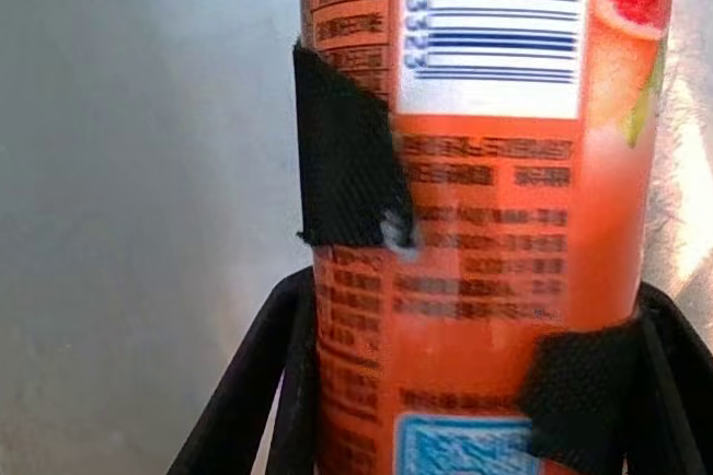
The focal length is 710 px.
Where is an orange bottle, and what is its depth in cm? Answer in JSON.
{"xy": [492, 20], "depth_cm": 8.0}
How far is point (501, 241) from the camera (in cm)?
8.5
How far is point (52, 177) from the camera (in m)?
0.15
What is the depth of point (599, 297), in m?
0.09
